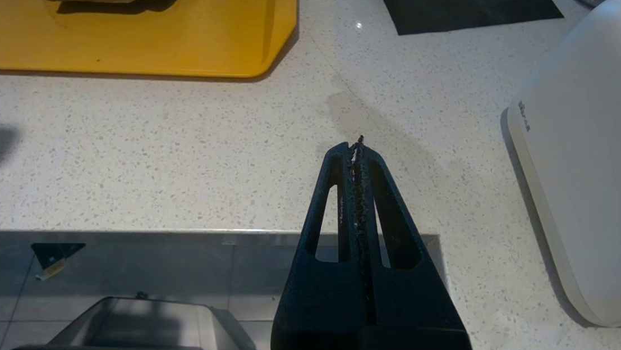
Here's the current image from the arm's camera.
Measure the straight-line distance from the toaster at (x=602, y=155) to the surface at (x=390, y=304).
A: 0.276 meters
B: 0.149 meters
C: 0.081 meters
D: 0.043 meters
A
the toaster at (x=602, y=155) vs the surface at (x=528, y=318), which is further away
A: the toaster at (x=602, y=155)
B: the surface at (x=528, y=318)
B
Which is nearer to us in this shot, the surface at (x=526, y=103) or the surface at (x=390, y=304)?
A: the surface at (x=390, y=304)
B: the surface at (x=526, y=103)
A
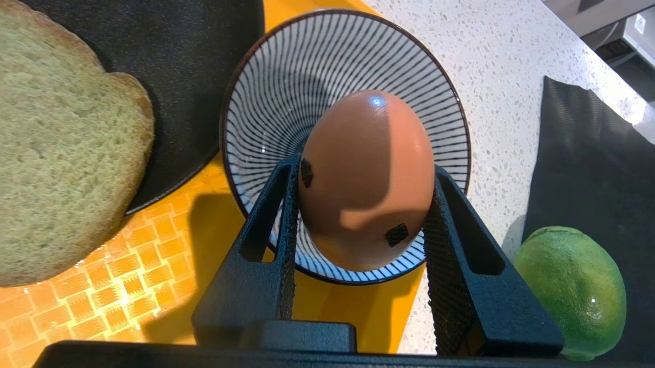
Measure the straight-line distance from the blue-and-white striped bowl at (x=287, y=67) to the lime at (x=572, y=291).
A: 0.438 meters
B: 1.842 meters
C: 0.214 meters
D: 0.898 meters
C
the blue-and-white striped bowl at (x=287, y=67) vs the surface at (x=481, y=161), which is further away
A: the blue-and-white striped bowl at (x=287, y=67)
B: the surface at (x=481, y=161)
B
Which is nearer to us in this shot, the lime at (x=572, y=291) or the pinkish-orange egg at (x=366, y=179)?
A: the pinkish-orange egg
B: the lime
A
